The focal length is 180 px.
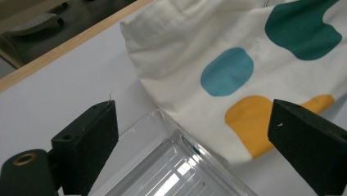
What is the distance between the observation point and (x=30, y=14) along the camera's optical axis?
1125 mm

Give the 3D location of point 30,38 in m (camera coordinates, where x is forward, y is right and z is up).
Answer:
(1.543, -1.259, 0.521)

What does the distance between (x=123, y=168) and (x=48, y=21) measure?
1.78m

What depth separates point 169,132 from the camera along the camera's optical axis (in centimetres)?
25.0

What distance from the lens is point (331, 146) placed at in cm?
6.2

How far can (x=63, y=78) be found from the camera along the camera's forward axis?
0.34 m

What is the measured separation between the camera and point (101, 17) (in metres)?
1.59

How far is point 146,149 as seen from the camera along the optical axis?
0.792 ft

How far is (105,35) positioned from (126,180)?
321 millimetres

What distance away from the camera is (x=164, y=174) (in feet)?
0.72

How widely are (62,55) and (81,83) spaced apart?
0.444 ft

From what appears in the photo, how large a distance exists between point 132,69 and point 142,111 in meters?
0.10

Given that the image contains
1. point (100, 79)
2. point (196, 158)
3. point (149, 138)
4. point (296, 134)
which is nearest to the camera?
point (296, 134)

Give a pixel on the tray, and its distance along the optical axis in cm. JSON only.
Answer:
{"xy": [164, 171], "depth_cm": 22.1}

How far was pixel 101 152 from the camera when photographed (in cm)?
8.0

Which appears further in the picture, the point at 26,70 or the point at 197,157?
the point at 26,70

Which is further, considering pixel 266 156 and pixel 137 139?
pixel 137 139

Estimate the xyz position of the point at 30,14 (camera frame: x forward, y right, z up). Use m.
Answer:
(1.123, -0.915, 0.530)
